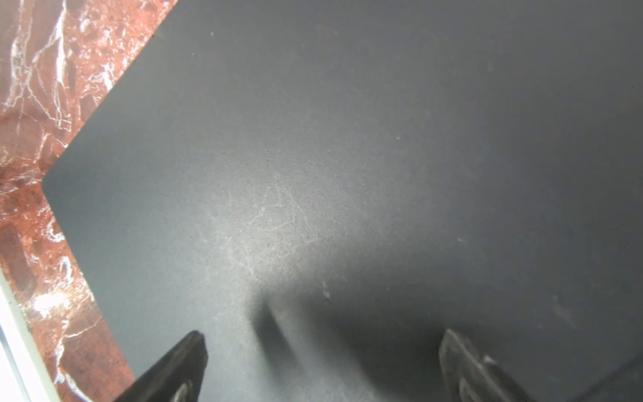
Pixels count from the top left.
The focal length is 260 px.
How much distance separates the camera from the folder at (398, 145)? Measure in cm. 10.2
From the camera, how far is the spot at pixel (368, 223)? Measure in cm. 10.4
I want to know how far the spot at pixel (293, 102) is from the camera. Measure in cm. 11.5
What distance is the spot at pixel (554, 293) from the camera at? Measure in cm. 8.7
the depth at the spot at pixel (178, 29)? Measure in cm. 13.4
Which object lies further away from the lens, the spot at pixel (482, 124) or the spot at pixel (224, 212)? spot at pixel (224, 212)
Distance of the spot at pixel (495, 266) from the lens? Measure in cm. 9.2
